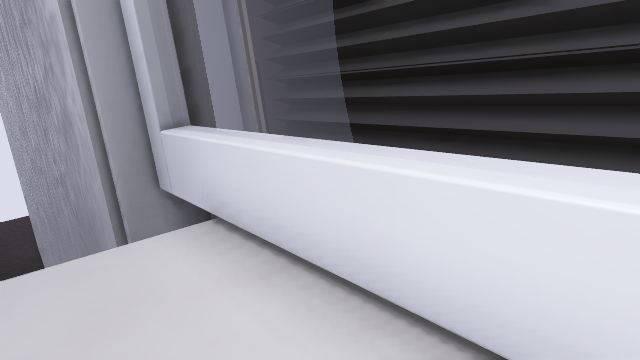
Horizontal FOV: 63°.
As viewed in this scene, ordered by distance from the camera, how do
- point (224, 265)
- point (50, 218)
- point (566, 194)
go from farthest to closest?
point (50, 218) > point (224, 265) > point (566, 194)

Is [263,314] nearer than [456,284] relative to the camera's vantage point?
No

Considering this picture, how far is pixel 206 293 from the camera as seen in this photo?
0.254 metres

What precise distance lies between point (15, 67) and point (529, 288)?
1275 millimetres

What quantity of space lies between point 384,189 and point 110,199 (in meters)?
0.355

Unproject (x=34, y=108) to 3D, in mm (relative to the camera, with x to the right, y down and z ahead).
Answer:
(-524, -131, 958)

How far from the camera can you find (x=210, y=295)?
25.1 cm

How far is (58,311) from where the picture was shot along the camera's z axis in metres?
0.258

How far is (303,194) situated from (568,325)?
0.440 ft

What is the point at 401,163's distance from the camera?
7.46 inches

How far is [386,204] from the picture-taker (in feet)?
0.629

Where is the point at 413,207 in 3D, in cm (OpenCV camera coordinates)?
(3.2, 0.9, 17.9)

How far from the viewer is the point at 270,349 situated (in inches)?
7.72

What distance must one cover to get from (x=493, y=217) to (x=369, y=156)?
0.070m

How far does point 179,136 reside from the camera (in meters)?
0.391

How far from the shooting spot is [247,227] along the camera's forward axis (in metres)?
0.317

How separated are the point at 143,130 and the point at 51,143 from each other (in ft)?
1.453

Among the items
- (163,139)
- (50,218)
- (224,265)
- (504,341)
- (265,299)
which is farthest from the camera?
(50,218)

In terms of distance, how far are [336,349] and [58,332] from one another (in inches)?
5.19

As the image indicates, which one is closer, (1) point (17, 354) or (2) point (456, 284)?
(2) point (456, 284)

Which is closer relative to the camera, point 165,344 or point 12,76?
point 165,344

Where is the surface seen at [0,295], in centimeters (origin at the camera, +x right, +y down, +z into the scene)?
(-17.7, 6.4, 29.0)

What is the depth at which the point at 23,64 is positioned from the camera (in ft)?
3.042
